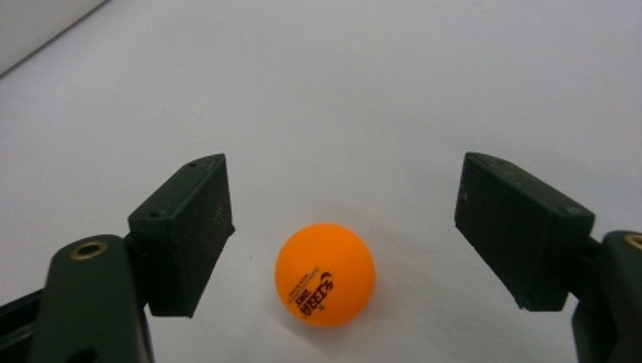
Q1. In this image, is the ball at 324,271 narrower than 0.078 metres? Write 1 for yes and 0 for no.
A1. 1

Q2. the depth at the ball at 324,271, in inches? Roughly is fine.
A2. 4

